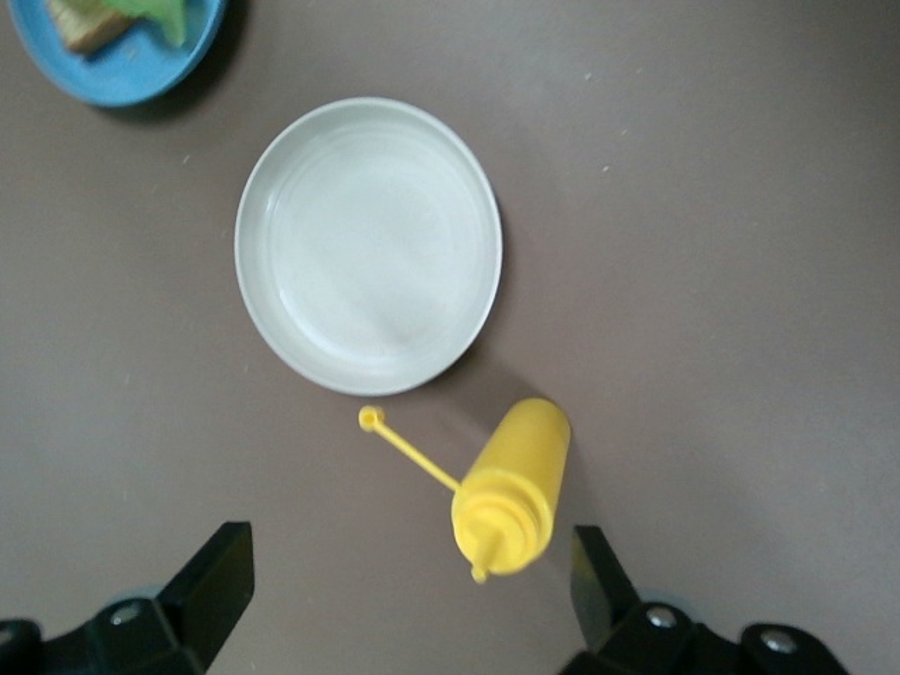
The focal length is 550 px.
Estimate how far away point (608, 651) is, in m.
0.092
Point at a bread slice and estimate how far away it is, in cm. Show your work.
Position in the image: (89, 24)
Edges: (56, 27), (128, 27)
Size in pixels = 128 - 56 = 72 px
Real size: about 5.1 cm
Distance = focal length * real size / size in pixels = 550 * 5.1 / 72 = 39.0 cm
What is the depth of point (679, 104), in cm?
33.0
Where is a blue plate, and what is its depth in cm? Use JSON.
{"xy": [138, 66], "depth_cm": 41.4}
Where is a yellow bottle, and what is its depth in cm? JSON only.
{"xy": [508, 495], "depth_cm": 24.0}
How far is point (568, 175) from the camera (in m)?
0.353
